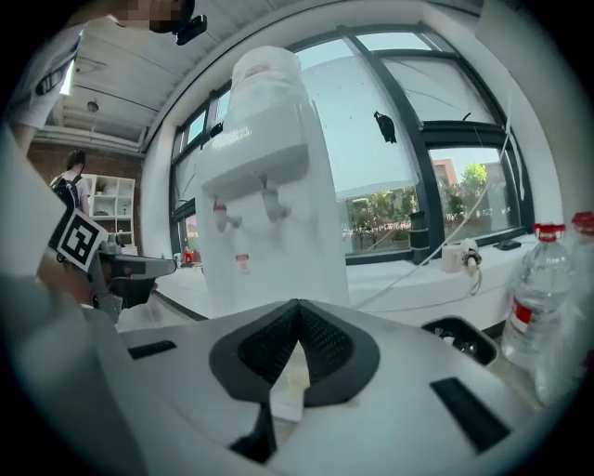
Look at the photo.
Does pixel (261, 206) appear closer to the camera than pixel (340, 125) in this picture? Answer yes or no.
Yes.
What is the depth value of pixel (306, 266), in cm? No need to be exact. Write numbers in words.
Twenty-four centimetres.
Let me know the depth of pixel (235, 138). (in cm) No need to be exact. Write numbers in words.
Twenty-four centimetres.
